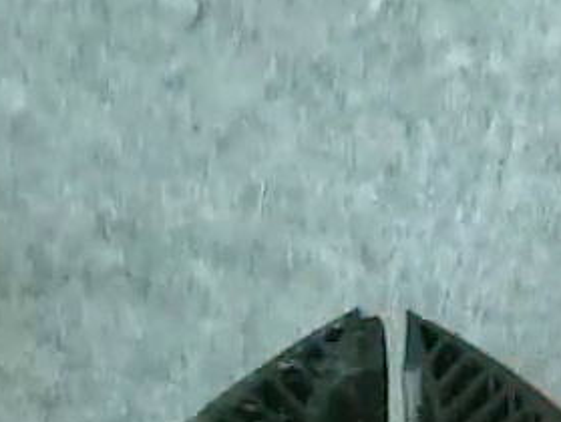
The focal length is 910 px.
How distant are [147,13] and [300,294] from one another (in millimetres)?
99

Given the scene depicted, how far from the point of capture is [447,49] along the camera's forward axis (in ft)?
0.97

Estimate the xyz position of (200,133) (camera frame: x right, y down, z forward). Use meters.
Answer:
(-0.024, -0.024, 0.290)

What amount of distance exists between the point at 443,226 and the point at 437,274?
16 millimetres

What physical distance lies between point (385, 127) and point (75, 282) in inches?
4.18

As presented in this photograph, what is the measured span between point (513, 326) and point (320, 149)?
0.282 ft

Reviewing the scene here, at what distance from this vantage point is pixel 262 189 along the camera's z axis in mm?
289

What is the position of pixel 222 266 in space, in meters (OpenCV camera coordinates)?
(-0.018, 0.017, 0.288)

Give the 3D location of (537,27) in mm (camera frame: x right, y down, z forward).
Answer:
(85, -62, 298)

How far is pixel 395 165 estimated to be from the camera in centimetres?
29.2

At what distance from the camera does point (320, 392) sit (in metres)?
0.12

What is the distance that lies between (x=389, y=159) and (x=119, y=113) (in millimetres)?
84

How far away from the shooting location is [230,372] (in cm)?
28.6

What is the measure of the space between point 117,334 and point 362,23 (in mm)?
124

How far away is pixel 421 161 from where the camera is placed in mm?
293

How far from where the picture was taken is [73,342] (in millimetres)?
285

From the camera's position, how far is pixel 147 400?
0.28 metres

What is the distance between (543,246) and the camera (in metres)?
0.29
